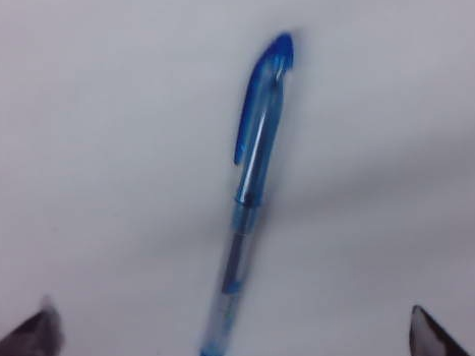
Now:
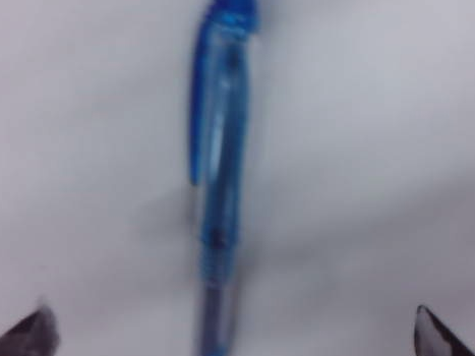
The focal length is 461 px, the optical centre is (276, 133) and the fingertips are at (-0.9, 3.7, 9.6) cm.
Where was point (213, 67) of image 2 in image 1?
[261, 87]
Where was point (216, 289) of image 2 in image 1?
[241, 235]
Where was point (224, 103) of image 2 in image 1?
[266, 110]
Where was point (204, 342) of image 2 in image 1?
[226, 278]
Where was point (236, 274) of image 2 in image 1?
[259, 222]
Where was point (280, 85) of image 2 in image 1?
[303, 104]
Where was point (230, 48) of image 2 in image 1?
[274, 77]
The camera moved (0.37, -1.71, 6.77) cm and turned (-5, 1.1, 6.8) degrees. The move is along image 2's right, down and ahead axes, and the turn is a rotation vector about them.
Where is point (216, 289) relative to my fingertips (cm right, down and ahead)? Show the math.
Same point in image 1: (241, 235)
Lens distortion: small
Corrected for the turn = (241, 235) rotated by (5, -1.1, -6.8) degrees = (243, 198)
Parallax in y = 198 - 289 = -91 px
Pixels from centre = 198 - 133 = 65 px
Depth = (focal length * move down - pixels from centre * move ahead) / parallax = (461 * (-1.71) - 65 * 6.77) / (-91) = (-788.31 - 440.05) / (-91) = -1228.36 / (-91) = 13.5 cm
Right of the camera = (x - centre x) * depth / focal length = (216 - 276) * 13.5 / 461 = -1.8 cm
Down from the camera = (y - centre y) * depth / focal length = (289 - 133) * 13.5 / 461 = 4.6 cm
Offset = (right, down, depth) - fingertips = (-1.8, 4.6, 13.5) - (-0.9, 3.7, 9.6) = (-0.9, 0.9, 3.9) cm
Would closing now pinch that exact spot? no
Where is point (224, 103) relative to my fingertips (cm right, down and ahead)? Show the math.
Same point in image 1: (266, 110)
Lens distortion: small
Corrected for the turn = (266, 110) rotated by (5, -1.1, -6.8) degrees = (252, 71)
Parallax in y = 71 - 103 = -32 px
Pixels from centre = 71 - 133 = -62 px
Depth = (focal length * move down - pixels from centre * move ahead) / parallax = (461 * (-1.71) - (-62) * 6.77) / (-32) = (-788.31 - (-419.74)) / (-32) = -368.57 / (-32) = 11.5 cm
Right of the camera = (x - centre x) * depth / focal length = (224 - 276) * 11.5 / 461 = -1.3 cm
Down from the camera = (y - centre y) * depth / focal length = (103 - 133) * 11.5 / 461 = -0.7 cm
Offset = (right, down, depth) - fingertips = (-1.3, -0.7, 11.5) - (-0.9, 3.7, 9.6) = (-0.4, -4.4, 1.9) cm
Would closing now pinch that exact spot? no
